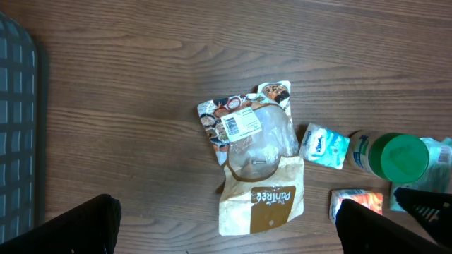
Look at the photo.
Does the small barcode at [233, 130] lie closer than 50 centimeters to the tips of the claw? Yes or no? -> yes
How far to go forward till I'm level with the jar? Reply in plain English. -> Roughly 17.8 centimeters.
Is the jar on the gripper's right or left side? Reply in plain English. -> Right, no doubt.
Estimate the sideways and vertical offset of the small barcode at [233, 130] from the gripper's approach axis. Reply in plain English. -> Move 0.9 centimeters to the right and 7.0 centimeters down.
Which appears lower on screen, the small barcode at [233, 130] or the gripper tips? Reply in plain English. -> In the 2D image, the gripper tips appear lower than the small barcode at [233, 130].
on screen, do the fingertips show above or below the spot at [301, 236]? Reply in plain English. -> The fingertips appear above the spot at [301, 236] in the picture.
